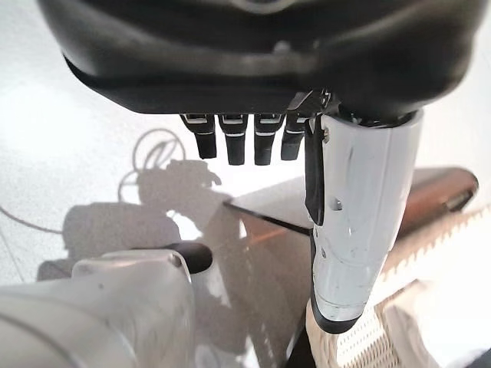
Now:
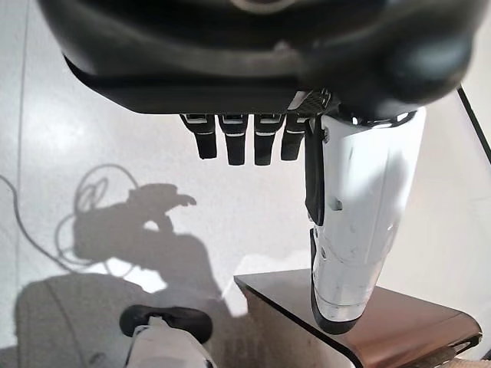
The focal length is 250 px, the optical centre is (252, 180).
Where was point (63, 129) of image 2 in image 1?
out of view
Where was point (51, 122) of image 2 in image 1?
out of view
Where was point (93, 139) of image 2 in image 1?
[25, 109]
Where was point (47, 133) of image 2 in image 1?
out of view
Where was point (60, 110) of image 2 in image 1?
out of view
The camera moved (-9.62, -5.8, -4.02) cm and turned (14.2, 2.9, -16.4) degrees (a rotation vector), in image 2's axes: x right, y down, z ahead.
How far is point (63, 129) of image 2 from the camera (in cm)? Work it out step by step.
In image 1: out of view, so can't triangulate
Depth by eye ≈ 57.9 cm
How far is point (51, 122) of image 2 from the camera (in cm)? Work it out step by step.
In image 1: out of view, so can't triangulate
Depth by eye ≈ 57.2 cm
